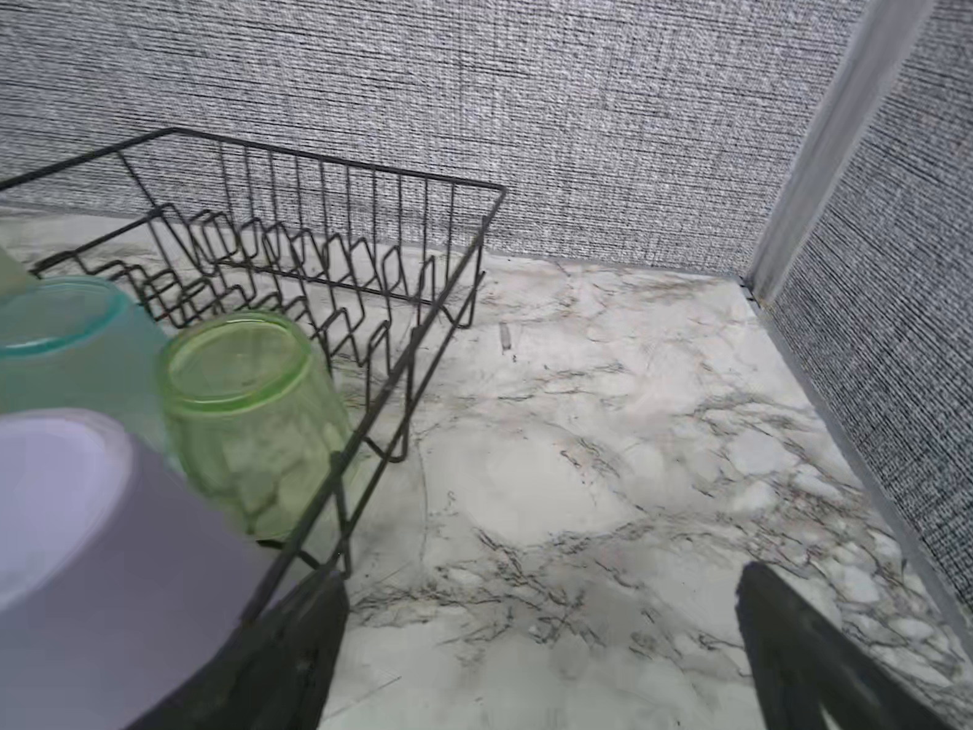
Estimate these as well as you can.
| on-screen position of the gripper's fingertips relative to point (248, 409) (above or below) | below |
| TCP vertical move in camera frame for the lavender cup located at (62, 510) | up |
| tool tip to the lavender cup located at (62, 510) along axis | 1.1 centimeters |
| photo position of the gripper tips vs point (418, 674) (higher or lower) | higher |
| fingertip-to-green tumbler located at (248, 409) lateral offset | left by 12.1 centimeters |
